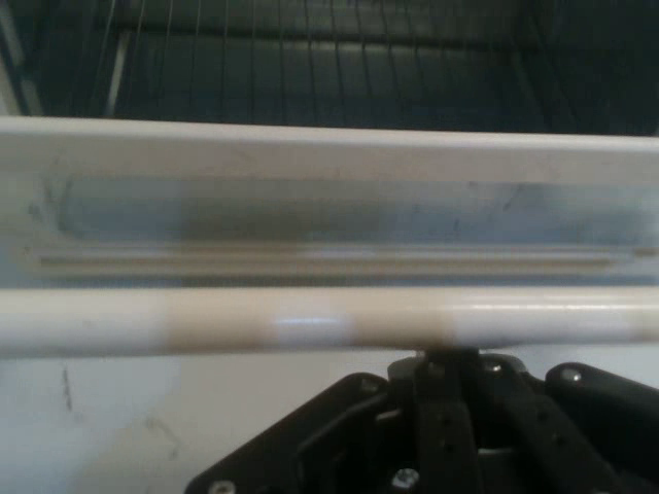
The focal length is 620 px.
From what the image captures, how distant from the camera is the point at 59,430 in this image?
0.354 metres

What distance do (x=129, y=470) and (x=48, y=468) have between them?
43 mm

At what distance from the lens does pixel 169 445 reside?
356 mm

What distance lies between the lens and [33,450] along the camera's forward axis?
34.7 cm

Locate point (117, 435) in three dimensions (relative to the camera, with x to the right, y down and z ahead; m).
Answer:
(-0.120, 0.108, 0.356)

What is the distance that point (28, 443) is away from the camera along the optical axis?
1.144 ft

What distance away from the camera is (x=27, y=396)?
1.196 ft

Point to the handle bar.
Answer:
[309,319]

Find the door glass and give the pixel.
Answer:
(331,215)

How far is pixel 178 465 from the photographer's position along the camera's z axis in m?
0.350

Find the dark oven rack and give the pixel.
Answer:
[309,61]

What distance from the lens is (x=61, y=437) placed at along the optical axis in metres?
0.352

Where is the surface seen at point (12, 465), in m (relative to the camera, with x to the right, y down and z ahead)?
(-0.172, 0.120, 0.341)

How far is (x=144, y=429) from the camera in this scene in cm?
36.0
